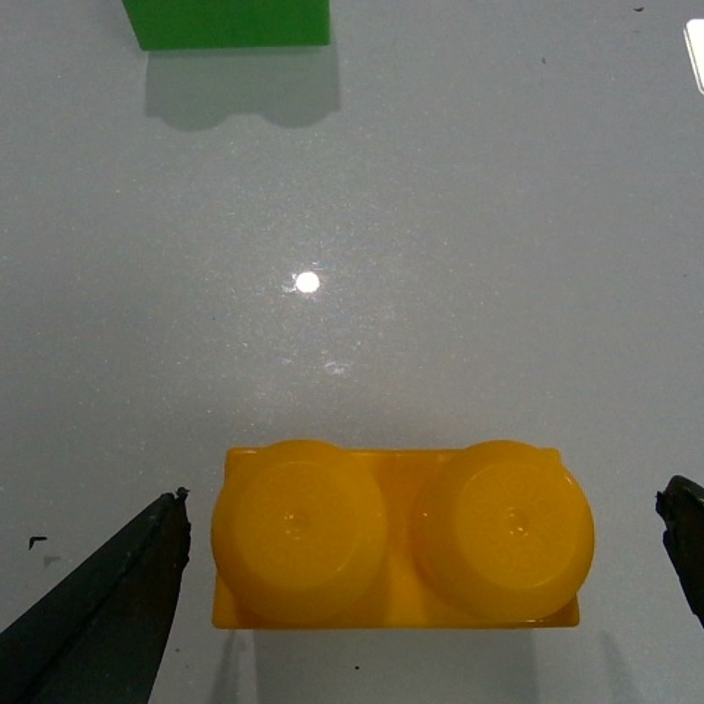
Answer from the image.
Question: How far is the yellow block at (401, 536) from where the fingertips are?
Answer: Estimated at 0.012 m.

